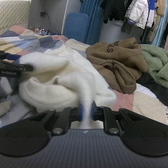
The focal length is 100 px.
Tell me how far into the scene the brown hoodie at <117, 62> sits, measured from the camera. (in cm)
46.6 centimeters

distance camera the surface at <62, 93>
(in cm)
16.7 centimeters

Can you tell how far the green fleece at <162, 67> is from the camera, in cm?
48.8 centimeters

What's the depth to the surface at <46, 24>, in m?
1.476 meters

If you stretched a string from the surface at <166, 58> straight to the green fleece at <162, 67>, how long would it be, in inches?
4.2 inches

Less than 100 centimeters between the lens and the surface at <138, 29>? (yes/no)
No

